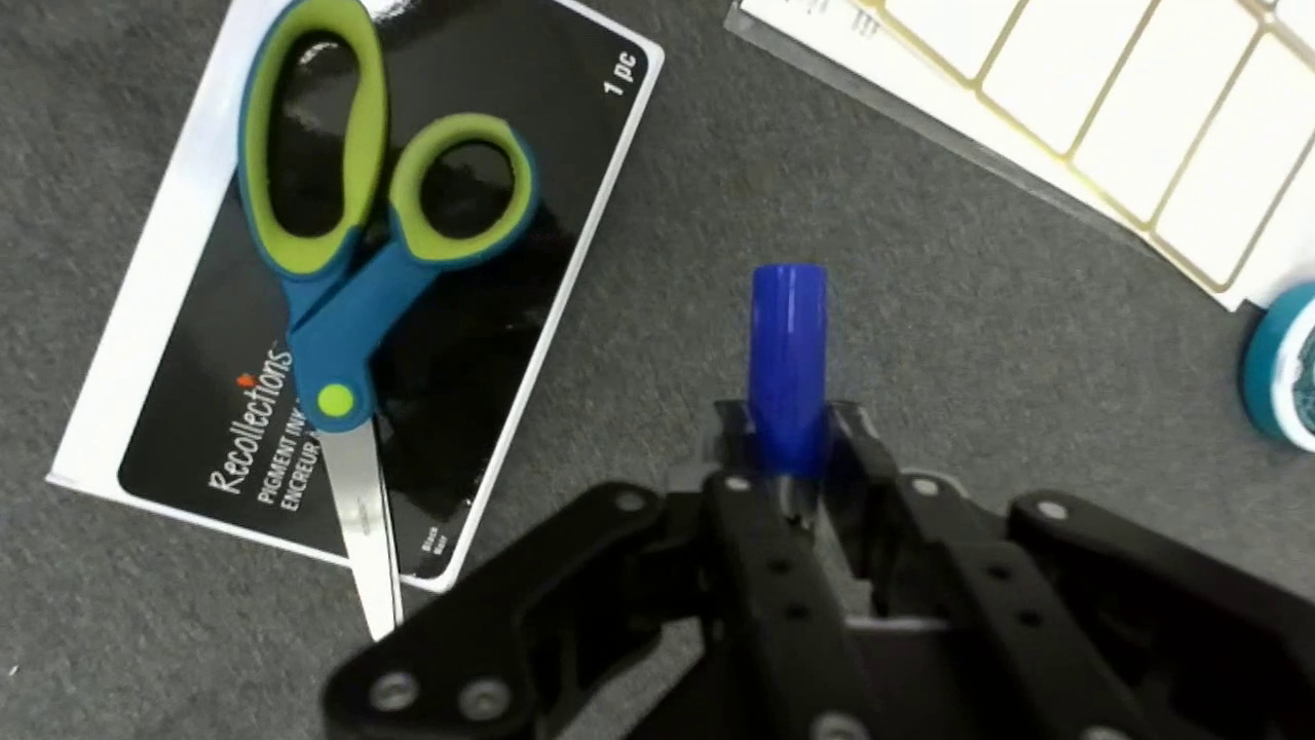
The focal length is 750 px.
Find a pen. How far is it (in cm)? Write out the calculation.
Location: (789, 365)
Opposite edges: (747, 396), (824, 396)
Apparent span = 824 - 747 = 77 px
Physical span: about 1.6 cm
Distance from the camera = focal length * physical span / apparent span = 750 * 1.6 / 77 = 15.6 cm
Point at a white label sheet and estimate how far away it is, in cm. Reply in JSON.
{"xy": [1090, 93], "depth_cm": 30.2}
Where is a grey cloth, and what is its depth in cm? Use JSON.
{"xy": [975, 308], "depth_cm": 30.5}
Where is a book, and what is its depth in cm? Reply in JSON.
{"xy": [484, 361], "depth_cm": 24.4}
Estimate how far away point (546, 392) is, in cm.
26.3
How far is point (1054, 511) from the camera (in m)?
0.12
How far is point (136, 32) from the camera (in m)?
0.23
